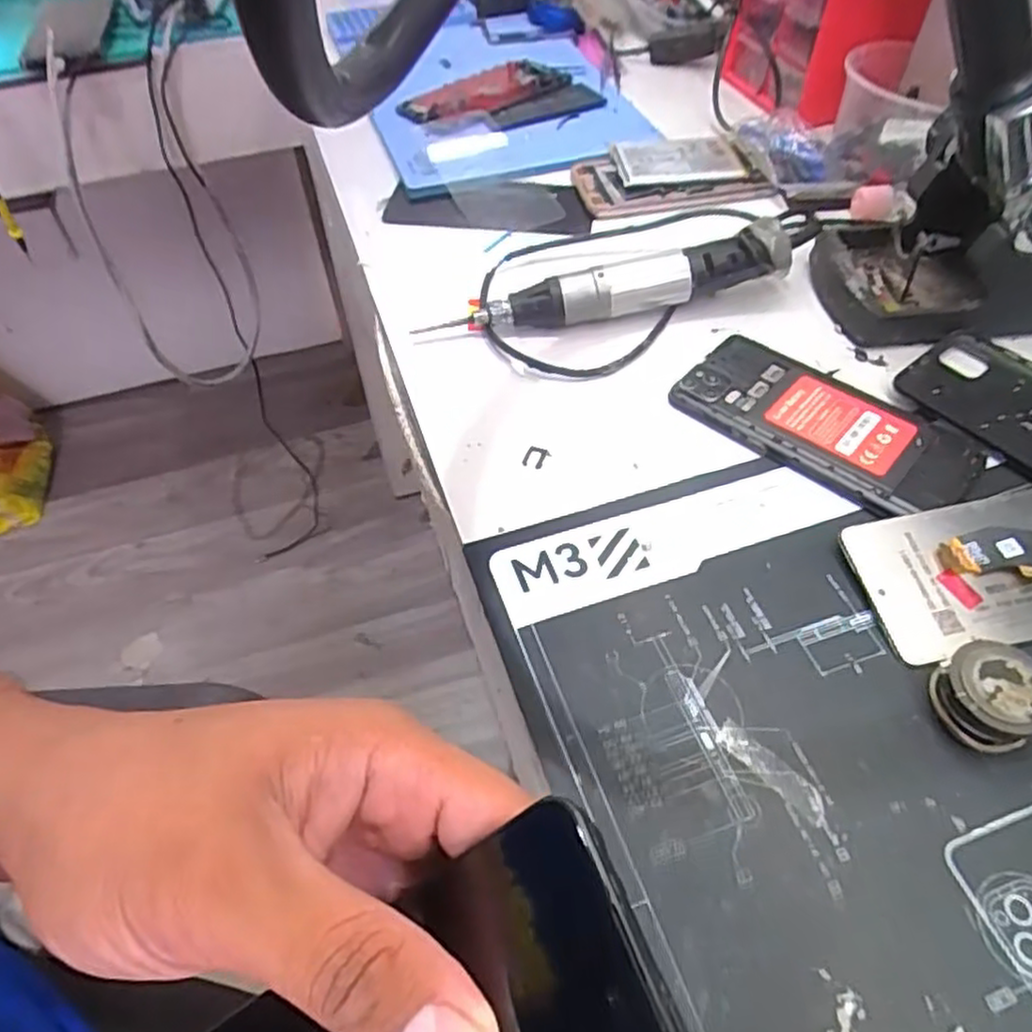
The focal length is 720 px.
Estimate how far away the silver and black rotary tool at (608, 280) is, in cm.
44.8
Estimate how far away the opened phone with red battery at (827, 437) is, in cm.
39.9
